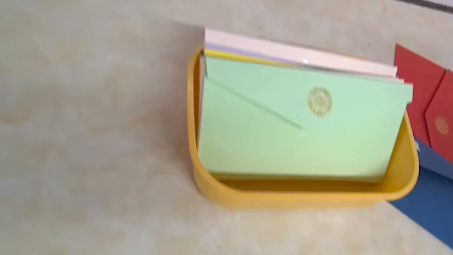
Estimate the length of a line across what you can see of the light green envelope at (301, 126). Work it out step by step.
True size: about 10.4 cm
Edges: (295, 176), (308, 69)
Size in pixels = sqrt((308 - 295)^2 + (176 - 69)^2) = 108 px
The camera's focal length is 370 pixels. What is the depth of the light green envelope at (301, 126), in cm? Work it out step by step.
Distance = focal length * true size / size in pixels = 370 * 10.4 / 108 = 35.6 cm
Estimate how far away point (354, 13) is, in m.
0.555
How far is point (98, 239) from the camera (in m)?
0.322
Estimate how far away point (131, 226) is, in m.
0.335
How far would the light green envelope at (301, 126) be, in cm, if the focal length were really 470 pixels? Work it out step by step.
Distance = focal length * true size / size in pixels = 470 * 10.4 / 108 = 45.3 cm
